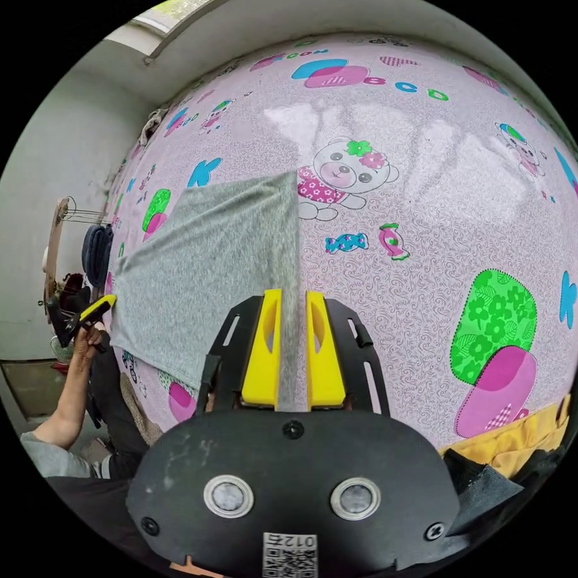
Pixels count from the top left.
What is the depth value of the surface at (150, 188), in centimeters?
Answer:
about 60.8 centimetres
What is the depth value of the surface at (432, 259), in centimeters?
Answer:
about 20.6 centimetres
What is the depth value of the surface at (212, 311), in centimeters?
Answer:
about 32.7 centimetres
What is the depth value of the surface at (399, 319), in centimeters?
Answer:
about 22.0 centimetres
